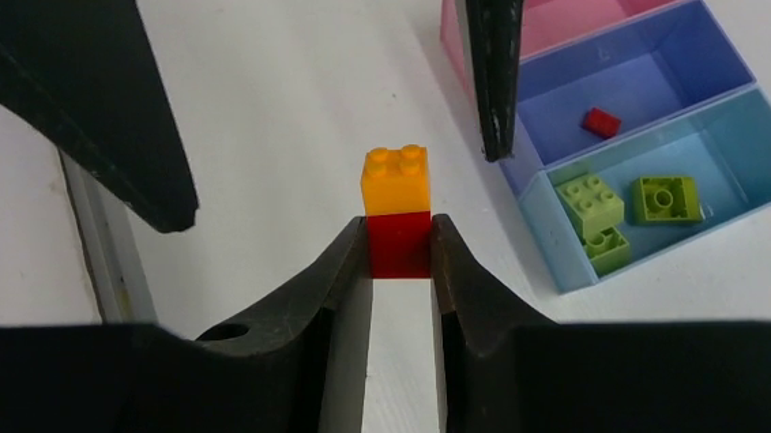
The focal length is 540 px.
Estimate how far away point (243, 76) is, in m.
0.423
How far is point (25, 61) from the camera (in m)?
0.087
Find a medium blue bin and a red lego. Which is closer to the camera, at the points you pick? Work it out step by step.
Medium blue bin: pixel (733, 145), depth ≈ 38.8 cm
Red lego: pixel (399, 249), depth ≈ 11.5 cm
Depths: 11.5 < 38.8
Closer to the camera: red lego
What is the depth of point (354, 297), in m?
0.089
